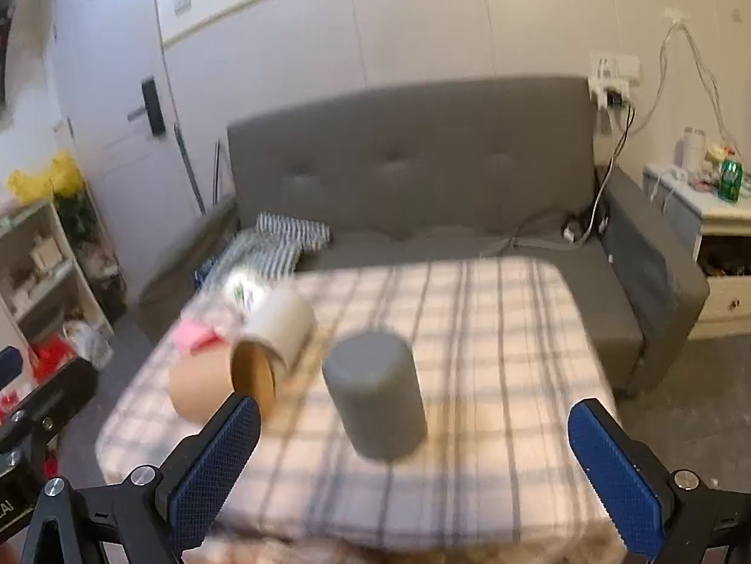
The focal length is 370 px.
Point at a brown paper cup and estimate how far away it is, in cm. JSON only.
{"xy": [204, 379], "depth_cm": 29.9}
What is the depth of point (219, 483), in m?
0.076
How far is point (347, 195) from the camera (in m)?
1.090
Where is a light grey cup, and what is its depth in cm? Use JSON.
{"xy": [371, 379], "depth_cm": 24.3}
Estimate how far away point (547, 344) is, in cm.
38.3
